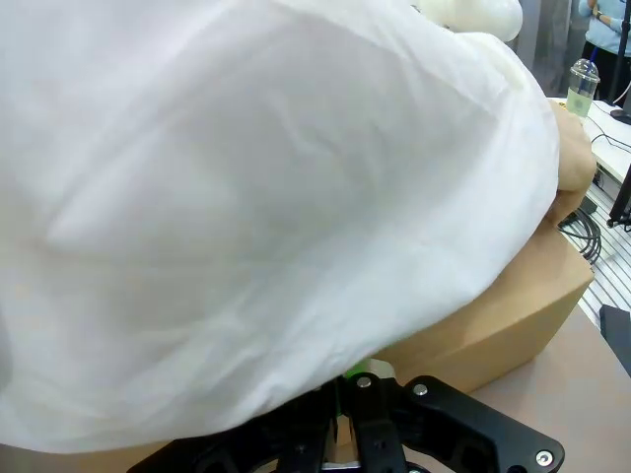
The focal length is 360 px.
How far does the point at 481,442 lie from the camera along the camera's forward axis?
7.2 centimetres

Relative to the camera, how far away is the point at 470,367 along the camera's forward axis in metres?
0.191

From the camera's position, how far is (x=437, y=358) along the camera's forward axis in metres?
0.163

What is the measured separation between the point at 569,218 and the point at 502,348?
0.553 metres

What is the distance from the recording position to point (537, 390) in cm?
23.0

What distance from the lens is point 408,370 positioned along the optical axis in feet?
0.528

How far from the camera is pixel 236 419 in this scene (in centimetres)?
7.8

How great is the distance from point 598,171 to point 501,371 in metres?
0.804

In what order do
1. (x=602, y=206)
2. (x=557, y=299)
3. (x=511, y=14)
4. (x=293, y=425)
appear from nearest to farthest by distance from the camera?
(x=293, y=425) < (x=557, y=299) < (x=511, y=14) < (x=602, y=206)

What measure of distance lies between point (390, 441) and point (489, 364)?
16.5 cm

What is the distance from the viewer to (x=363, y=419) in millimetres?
84

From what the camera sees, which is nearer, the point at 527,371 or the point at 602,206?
the point at 527,371

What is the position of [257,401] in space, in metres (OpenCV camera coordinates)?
(-0.013, 0.039, 0.080)

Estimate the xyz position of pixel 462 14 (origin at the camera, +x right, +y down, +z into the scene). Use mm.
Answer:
(268, -404, 508)

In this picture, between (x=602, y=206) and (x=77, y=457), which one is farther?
(x=602, y=206)

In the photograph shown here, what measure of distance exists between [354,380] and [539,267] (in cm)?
16.5

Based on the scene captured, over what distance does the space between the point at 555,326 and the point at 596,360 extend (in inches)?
3.75

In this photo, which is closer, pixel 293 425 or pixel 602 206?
pixel 293 425

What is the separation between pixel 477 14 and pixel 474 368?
1.878 ft

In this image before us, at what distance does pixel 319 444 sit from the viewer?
7.9 centimetres

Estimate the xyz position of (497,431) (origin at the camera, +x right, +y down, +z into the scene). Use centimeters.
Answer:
(4.5, 4.7, 7.1)

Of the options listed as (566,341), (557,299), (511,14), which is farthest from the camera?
(511,14)

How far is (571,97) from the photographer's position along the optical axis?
73.4 centimetres
